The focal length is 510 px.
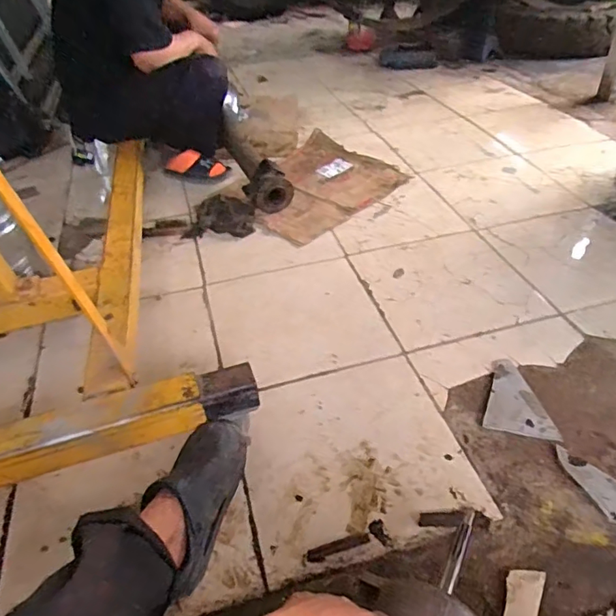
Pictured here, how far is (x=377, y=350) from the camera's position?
112.6cm

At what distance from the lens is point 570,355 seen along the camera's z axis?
108.9 cm

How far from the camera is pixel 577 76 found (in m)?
2.209

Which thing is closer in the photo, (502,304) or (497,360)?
(497,360)

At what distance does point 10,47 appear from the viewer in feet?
6.618

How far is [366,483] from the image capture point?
34.54 inches

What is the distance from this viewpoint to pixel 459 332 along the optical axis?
1158mm

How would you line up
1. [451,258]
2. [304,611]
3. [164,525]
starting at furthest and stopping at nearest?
[451,258], [164,525], [304,611]

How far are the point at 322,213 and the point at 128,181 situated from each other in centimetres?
57.9

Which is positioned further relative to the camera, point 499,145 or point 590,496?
point 499,145

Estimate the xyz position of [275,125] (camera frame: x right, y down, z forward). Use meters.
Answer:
(-0.142, -0.800, 2.226)

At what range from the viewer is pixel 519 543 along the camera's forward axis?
79.9cm

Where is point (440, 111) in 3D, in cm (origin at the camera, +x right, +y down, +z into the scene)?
(55.7, -82.3, 213.0)

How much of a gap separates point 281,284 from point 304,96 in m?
1.336

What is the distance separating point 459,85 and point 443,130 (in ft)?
1.867

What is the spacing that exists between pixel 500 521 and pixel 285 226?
97.7 cm

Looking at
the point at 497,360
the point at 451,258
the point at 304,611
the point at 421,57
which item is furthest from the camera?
the point at 421,57

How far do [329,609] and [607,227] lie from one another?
136.8 cm

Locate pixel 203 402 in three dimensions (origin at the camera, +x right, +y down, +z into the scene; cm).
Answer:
(-17.1, 15.5, 83.3)

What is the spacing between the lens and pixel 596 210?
149.9 cm

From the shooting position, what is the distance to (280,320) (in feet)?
3.885

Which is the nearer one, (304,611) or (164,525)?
(304,611)

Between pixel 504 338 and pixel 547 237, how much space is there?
43.7cm
